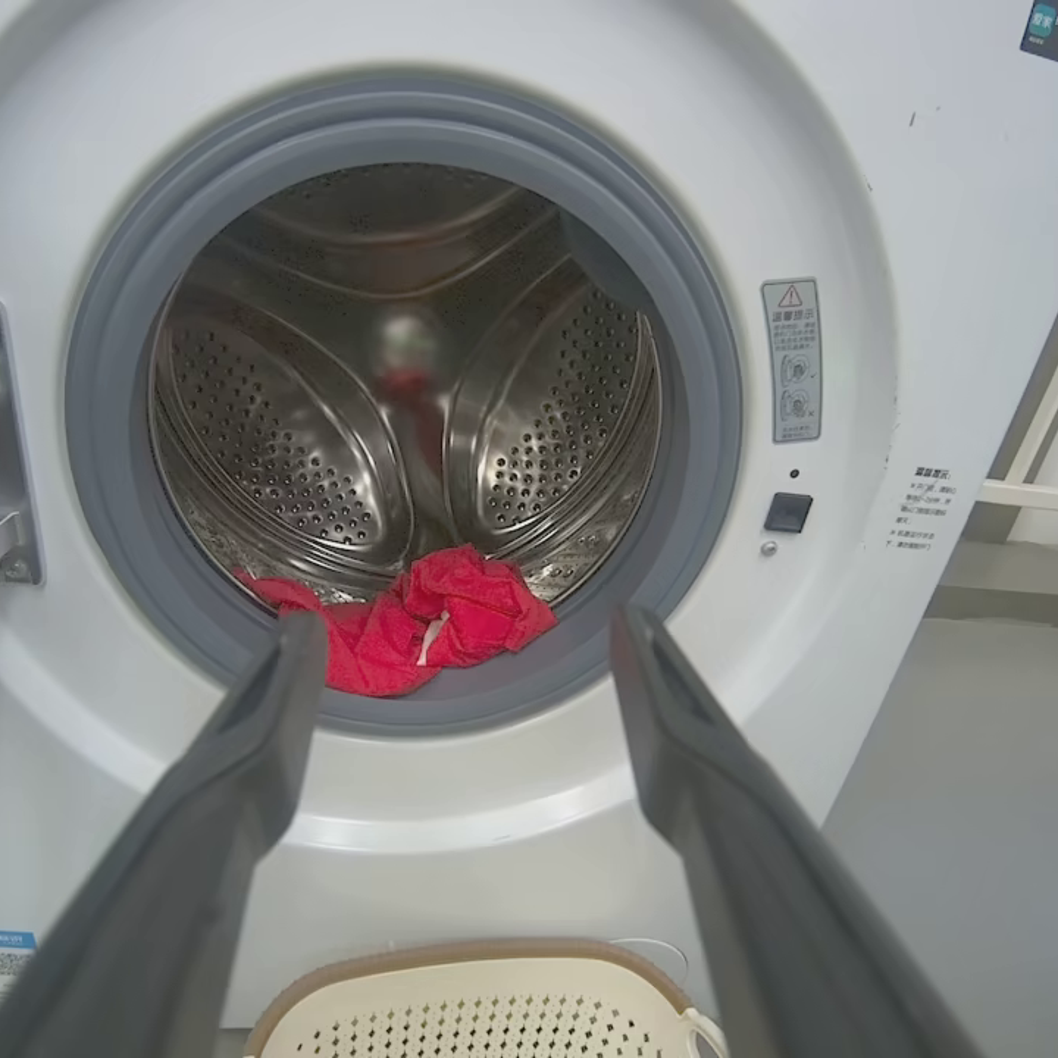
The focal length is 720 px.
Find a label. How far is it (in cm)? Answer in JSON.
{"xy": [789, 296], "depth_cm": 33.2}
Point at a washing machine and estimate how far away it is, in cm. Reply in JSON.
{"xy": [240, 288], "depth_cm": 63.8}
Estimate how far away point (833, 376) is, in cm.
35.1
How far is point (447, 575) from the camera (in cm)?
47.4
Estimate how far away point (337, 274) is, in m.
0.634
